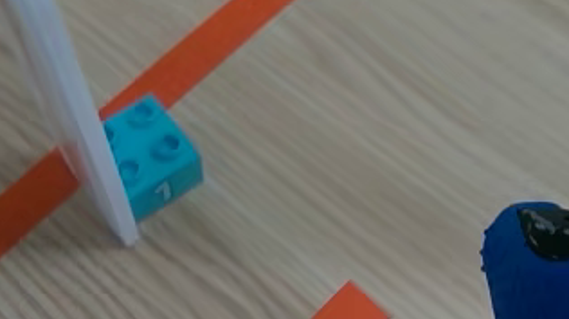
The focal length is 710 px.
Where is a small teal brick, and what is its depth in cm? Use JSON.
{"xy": [152, 157], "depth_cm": 24.4}
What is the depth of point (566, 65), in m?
0.277
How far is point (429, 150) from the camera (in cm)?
26.3
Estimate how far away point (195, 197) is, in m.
0.258
